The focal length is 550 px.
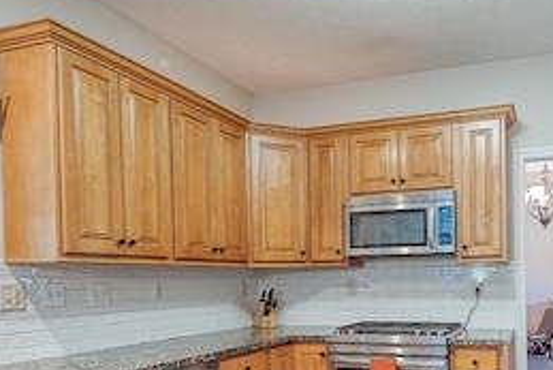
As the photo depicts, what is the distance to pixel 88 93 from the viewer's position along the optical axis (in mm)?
2702

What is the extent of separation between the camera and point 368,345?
3100mm

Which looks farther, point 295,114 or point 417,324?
point 295,114

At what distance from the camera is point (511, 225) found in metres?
3.40

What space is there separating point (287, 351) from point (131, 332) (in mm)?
920

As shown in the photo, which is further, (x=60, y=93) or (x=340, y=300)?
(x=340, y=300)

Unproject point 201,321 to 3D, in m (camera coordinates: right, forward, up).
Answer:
(-0.47, 3.68, -0.93)

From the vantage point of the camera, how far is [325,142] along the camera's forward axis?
3.86 meters

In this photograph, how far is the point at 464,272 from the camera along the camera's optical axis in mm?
3514

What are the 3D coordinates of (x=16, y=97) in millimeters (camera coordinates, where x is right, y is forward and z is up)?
(-1038, 2623, 323)

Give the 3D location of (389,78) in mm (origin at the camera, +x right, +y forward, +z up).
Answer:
(848, 4040, 734)

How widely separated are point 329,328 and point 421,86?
1821mm

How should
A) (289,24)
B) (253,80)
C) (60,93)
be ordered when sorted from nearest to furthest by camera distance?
(60,93), (289,24), (253,80)

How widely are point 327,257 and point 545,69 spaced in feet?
6.21

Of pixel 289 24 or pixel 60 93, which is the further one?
pixel 289 24

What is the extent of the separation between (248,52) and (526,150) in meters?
1.91

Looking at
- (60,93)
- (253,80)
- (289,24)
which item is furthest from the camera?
(253,80)

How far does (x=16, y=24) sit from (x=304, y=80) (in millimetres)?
1979

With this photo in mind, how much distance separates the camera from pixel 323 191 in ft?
12.5

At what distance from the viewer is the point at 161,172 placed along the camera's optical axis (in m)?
3.06

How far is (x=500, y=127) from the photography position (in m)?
3.28

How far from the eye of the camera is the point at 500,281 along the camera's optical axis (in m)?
3.41

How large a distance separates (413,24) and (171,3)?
1316 millimetres
